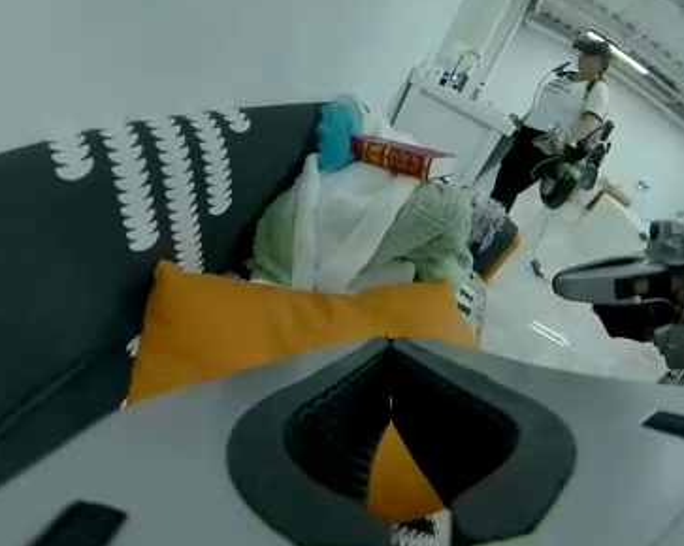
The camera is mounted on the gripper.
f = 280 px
point column 170, row 202 vs point column 530, row 351 closest:
Point column 170, row 202
point column 507, row 6 vs point column 279, row 8 closest:
Point column 279, row 8
point column 436, row 268 vs point column 244, row 328 closest:
Point column 244, row 328
point column 276, row 27 camera distance:
0.380 m
measured distance point column 530, row 351 to point column 170, row 202:
1.734 m
point column 436, row 268 to point column 276, row 27 straight line:
0.586 m
